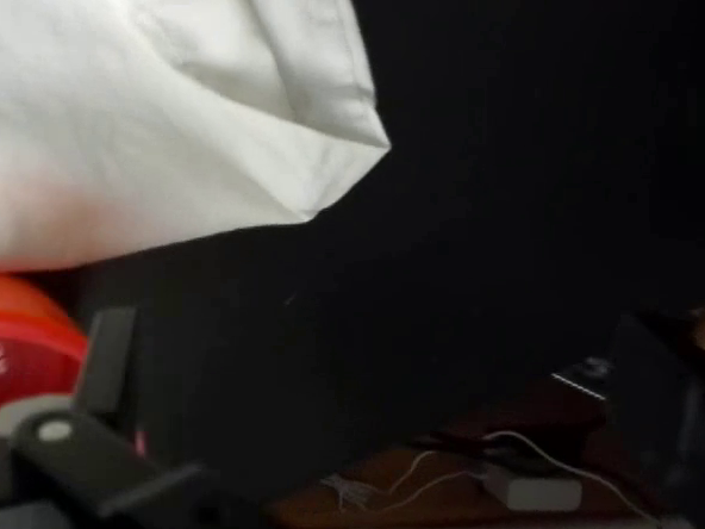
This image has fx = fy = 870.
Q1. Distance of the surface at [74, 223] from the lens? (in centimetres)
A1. 27.9cm, roughly.

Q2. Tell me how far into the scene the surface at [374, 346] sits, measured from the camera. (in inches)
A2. Maybe 14.2in.

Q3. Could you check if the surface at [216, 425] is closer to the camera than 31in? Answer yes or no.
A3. yes

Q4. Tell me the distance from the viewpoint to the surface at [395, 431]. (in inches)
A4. 14.9in, roughly.

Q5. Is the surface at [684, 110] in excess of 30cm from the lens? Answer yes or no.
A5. yes

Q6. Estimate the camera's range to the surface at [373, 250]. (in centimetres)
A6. Maybe 34.9cm.

